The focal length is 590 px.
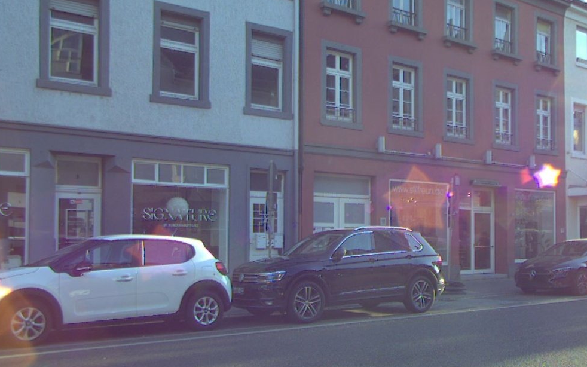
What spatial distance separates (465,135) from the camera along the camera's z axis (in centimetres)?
1908

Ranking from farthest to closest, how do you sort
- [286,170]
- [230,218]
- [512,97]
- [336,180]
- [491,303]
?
1. [512,97]
2. [336,180]
3. [286,170]
4. [230,218]
5. [491,303]

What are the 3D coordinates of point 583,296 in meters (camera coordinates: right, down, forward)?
(6.66, 2.50, 13.08)

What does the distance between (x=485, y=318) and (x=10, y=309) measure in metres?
7.24

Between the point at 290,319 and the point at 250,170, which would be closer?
the point at 290,319

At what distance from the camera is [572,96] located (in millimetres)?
22507

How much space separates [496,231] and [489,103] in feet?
14.0

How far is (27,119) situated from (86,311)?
5.33 meters

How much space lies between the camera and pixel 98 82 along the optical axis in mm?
12947

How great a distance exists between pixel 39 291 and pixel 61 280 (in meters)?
0.33

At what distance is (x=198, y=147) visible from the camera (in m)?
14.1

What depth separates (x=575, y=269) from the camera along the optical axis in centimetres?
1486

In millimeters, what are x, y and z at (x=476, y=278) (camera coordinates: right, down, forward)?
(5716, 2842, 17998)

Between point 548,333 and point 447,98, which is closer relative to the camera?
point 548,333

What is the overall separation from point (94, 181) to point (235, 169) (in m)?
3.27

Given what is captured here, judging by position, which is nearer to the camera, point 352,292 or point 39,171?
point 352,292

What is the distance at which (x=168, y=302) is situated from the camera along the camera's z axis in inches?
353

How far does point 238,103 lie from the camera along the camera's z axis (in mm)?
14728

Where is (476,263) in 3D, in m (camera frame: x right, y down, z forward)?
(6.32, 2.66, 19.96)

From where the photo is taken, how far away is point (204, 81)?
562 inches

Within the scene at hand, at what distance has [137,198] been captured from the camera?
18683 millimetres

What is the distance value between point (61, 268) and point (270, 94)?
926 cm

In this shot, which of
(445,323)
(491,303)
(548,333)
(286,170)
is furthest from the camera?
(286,170)
